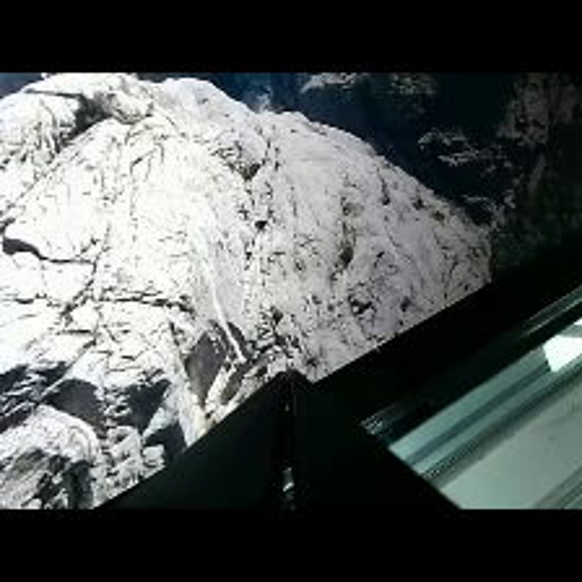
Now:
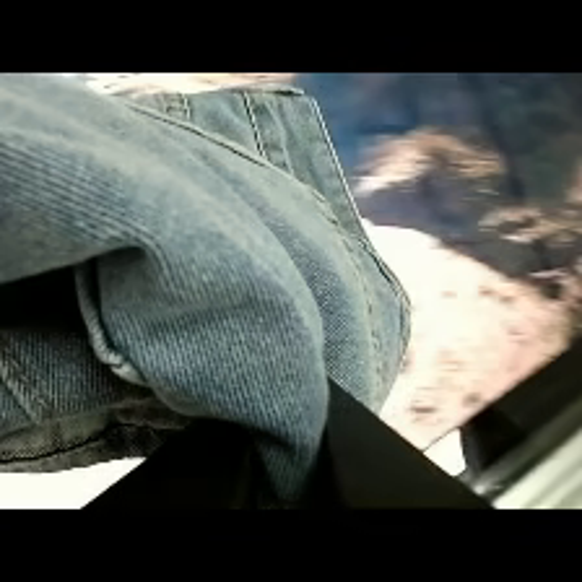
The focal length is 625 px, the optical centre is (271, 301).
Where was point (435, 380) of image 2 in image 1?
[366, 284]
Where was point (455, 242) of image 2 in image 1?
[390, 154]
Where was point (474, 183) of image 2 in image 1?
[413, 98]
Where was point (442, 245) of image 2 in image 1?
[381, 153]
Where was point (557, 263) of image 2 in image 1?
[487, 189]
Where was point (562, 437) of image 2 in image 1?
[484, 360]
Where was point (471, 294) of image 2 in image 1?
[405, 205]
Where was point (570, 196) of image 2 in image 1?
[502, 127]
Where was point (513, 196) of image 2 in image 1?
[449, 117]
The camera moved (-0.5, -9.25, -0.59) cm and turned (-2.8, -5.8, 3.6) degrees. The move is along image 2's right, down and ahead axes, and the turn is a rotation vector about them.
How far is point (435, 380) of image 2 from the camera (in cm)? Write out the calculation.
Match in image 1: (366, 284)
Lens distortion: small
Without the rotation = (366, 284) rotated by (2.8, 5.8, -3.6) degrees = (430, 245)
Shift in y = 245 - 380 = -135 px
Pixels from centre = 245 - 301 = -56 px
Depth = (focal length × move down - pixels from centre × move ahead) / shift = (625 × (-9.25) - (-56) × (-0.59)) / (-135) = (-5781.25 - 33.04) / (-135) = -5814.29 / (-135) = 43.1 cm
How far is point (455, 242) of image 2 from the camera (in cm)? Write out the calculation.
Match in image 1: (390, 154)
Lens distortion: small
Without the rotation = (390, 154) rotated by (2.8, 5.8, -3.6) degrees = (448, 108)
Shift in y = 108 - 242 = -134 px
Pixels from centre = 108 - 301 = -193 px
Depth = (focal length × move down - pixels from centre × move ahead) / shift = (625 × (-9.25) - (-193) × (-0.59)) / (-134) = (-5781.25 - 113.87) / (-134) = -5895.12 / (-134) = 44.0 cm
